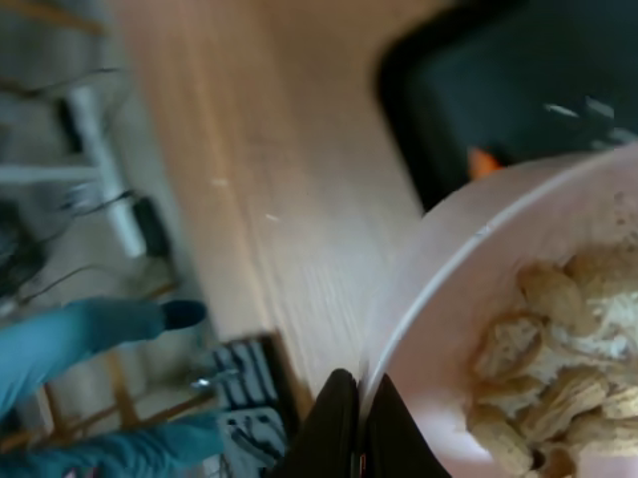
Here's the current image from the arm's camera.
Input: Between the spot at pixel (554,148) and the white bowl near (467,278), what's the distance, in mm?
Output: 182 mm
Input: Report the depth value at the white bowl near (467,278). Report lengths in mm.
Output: 112 mm
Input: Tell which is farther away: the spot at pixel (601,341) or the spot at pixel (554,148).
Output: the spot at pixel (554,148)
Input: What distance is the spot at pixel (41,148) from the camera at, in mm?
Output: 1441 mm
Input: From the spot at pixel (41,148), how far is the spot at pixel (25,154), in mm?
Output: 88 mm
